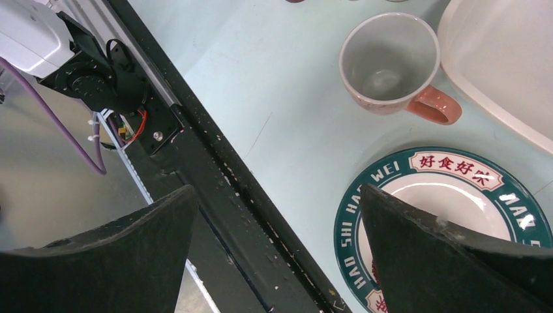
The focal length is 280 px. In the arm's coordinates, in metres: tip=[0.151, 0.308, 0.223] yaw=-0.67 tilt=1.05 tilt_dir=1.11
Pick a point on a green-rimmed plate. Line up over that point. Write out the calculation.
Green-rimmed plate: pixel (348, 228)
Spot straight below the gripper: (335, 193)
Gap right in the image ~ 0.016 m
Gap up in the image ~ -0.040 m
Image right, in the arm's axes = (cos(yaw), sin(yaw)) = (cos(-0.67), sin(-0.67)) = (0.784, -0.621)
Image up, in the arm's axes = (-sin(yaw), cos(yaw)) = (0.621, 0.784)
Move = gap right * image right + gap up * image up = 0.016 * (0.784, -0.621) + (-0.040) * (0.621, 0.784) = (-0.012, -0.041) m
New position = tip + move = (0.151, 0.308) + (-0.012, -0.041) = (0.139, 0.267) m
Length of the move = sqrt((-0.012)**2 + (-0.041)**2) = 0.043 m
Lined up already (within 0.02 m)? 0.043 >= 0.02, so no
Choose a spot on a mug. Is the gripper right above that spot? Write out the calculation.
Mug: pixel (388, 65)
Spot straight below the gripper: (335, 193)
Gap right in the image ~ 0.066 m
Gap up in the image ~ 0.140 m
Image right, in the arm's axes = (cos(yaw), sin(yaw)) = (cos(-0.67), sin(-0.67)) = (0.784, -0.621)
Image up, in the arm's axes = (-sin(yaw), cos(yaw)) = (0.621, 0.784)
Move = gap right * image right + gap up * image up = 0.066 * (0.784, -0.621) + 0.140 * (0.621, 0.784) = (0.139, 0.069) m
New position = tip + move = (0.151, 0.308) + (0.139, 0.069) = (0.290, 0.377) m
Length of the move = sqrt(0.139**2 + 0.069**2) = 0.155 m
Lined up (within 0.02 m)? 0.155 >= 0.02, so no
